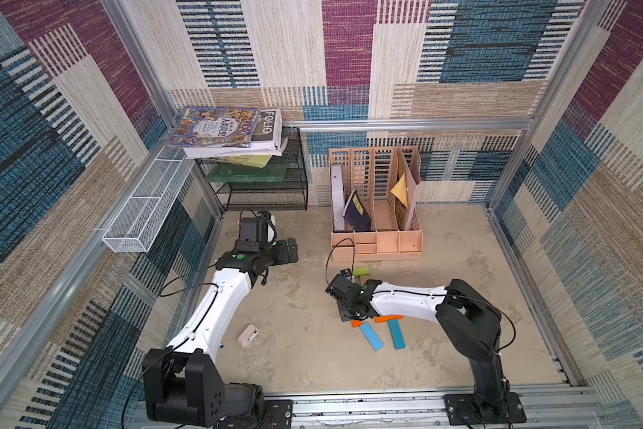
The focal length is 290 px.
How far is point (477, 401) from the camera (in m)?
0.678
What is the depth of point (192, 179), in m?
1.081
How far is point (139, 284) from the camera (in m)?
0.790
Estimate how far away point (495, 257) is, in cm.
107.4
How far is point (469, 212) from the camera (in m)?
1.218
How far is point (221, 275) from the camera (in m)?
0.548
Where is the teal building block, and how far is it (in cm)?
(398, 340), 87.6 cm
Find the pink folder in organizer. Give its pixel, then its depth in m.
(410, 157), 1.089 m
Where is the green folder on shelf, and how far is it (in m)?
(232, 172), 0.992 m
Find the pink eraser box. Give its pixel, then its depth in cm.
(245, 339), 85.5 cm
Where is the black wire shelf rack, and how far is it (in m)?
(291, 195), 1.219 m
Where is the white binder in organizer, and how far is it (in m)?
(337, 169), 1.065 m
